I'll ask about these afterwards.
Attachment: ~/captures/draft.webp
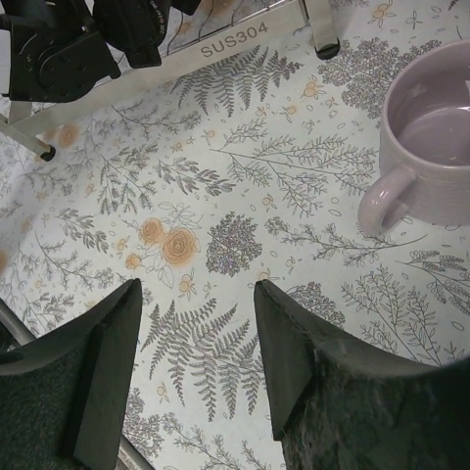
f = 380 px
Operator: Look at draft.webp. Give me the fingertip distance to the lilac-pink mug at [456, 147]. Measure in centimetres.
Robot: 26.5 cm
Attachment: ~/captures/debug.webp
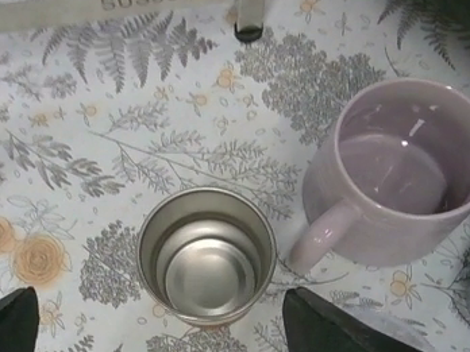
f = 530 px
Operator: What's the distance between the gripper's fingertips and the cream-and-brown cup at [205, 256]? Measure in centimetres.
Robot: 21.3 cm
